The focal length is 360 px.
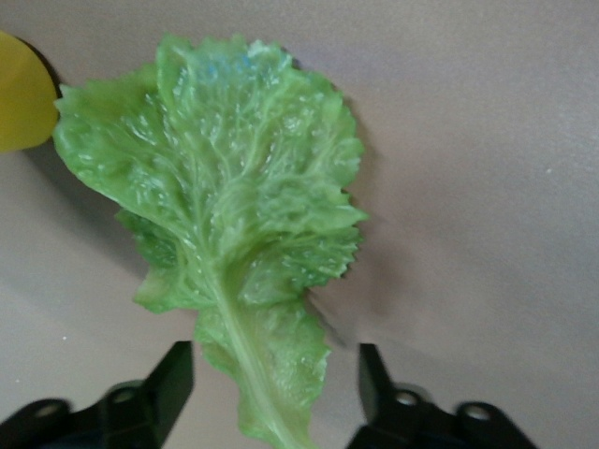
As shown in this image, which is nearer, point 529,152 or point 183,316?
point 529,152

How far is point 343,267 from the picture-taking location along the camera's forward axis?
0.146 meters

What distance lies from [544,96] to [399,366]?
0.119 metres

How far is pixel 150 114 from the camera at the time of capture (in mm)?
133

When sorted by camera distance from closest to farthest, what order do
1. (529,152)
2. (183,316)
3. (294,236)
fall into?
(529,152) → (294,236) → (183,316)

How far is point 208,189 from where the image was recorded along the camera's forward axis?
0.430ft

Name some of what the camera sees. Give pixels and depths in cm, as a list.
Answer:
- lettuce leaf (239, 235): 12.9 cm

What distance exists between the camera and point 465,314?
0.466 feet

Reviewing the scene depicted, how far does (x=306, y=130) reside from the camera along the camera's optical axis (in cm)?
12.1

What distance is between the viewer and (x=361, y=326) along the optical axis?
15.9 cm

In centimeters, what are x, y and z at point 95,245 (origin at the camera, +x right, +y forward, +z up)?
(-10.6, 18.5, -1.0)

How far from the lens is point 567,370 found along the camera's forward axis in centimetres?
14.0

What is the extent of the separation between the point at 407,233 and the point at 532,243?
0.137 feet

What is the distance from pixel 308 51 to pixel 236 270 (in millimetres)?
83

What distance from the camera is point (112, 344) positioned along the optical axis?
21.5 cm

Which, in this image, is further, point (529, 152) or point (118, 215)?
point (118, 215)

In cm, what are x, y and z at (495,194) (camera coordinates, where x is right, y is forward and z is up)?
(6.5, 12.1, 1.1)

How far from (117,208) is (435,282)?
146 mm
